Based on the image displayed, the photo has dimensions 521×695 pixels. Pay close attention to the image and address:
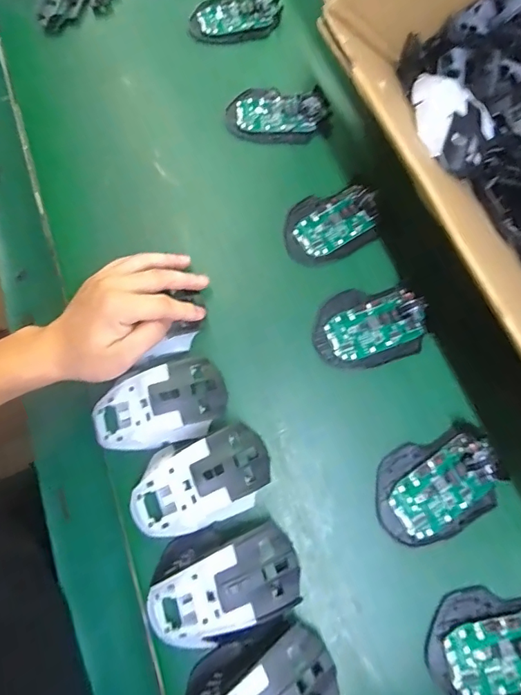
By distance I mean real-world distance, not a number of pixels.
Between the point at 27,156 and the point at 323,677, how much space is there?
0.536 m

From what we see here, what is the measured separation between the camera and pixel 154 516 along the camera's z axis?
0.386 meters

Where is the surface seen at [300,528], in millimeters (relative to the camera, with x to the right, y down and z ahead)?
(33, 138, 402)

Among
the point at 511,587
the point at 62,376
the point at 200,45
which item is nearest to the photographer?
the point at 62,376

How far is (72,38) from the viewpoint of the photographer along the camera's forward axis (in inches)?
19.12

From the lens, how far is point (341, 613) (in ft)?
1.290

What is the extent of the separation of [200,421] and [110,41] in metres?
0.468

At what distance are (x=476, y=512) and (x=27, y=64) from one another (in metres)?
0.669

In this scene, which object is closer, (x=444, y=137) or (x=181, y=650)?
(x=444, y=137)

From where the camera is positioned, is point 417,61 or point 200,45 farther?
point 200,45

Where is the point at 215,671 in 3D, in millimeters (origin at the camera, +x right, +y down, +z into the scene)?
(-32, 224, 375)

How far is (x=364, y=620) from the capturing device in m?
0.393

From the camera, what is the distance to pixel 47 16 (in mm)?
477

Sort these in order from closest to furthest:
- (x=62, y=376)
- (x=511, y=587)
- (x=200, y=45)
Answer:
(x=62, y=376)
(x=511, y=587)
(x=200, y=45)

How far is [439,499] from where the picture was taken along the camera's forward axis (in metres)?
0.403

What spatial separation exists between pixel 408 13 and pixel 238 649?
0.549m

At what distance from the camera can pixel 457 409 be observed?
0.427 meters

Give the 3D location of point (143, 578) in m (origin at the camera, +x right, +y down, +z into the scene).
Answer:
(-0.097, 0.180, 0.412)

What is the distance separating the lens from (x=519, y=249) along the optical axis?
0.383 meters

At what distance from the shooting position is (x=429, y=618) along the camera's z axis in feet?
1.294

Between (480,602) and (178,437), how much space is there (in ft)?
0.885

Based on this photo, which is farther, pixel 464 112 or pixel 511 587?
pixel 511 587

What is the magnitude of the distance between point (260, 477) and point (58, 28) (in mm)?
563
